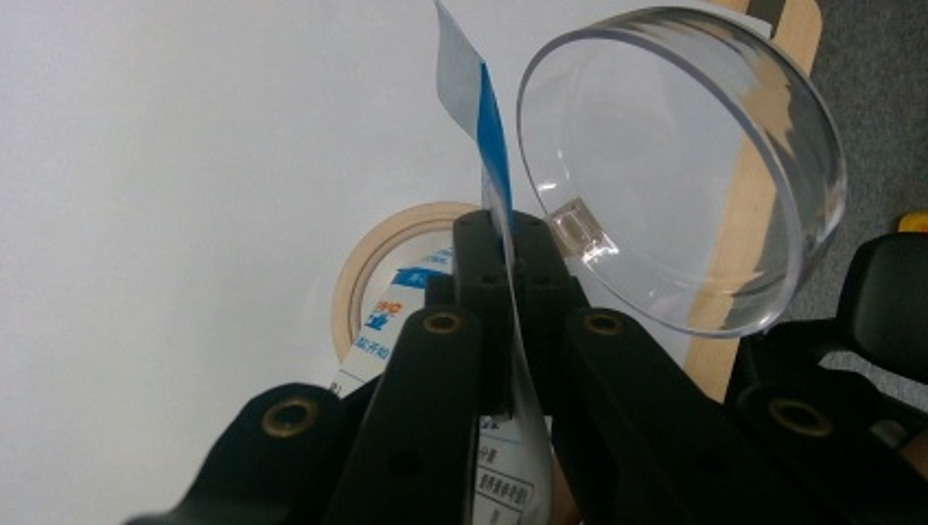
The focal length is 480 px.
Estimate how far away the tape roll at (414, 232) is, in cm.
16.5
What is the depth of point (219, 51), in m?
0.262
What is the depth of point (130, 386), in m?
0.248
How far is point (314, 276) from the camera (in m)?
0.254
